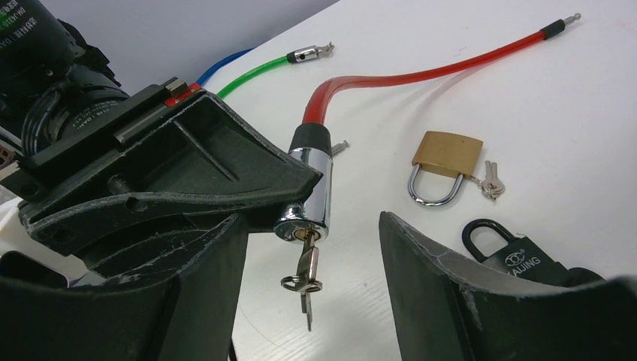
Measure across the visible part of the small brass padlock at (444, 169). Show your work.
True size: about 6.0 cm
Opposite edges: (413, 158), (464, 177)
Size in pixels = sqrt((464 - 413)^2 + (177 - 158)^2) = 54 px
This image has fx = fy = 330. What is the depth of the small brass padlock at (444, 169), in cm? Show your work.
Distance = focal length * true size / size in pixels = 330 * 6.0 / 54 = 36.7 cm
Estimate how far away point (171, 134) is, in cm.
16.2
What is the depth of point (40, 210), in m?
0.136
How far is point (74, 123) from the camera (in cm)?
17.5
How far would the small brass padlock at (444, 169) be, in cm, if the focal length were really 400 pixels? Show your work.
Distance = focal length * true size / size in pixels = 400 * 6.0 / 54 = 44.4 cm
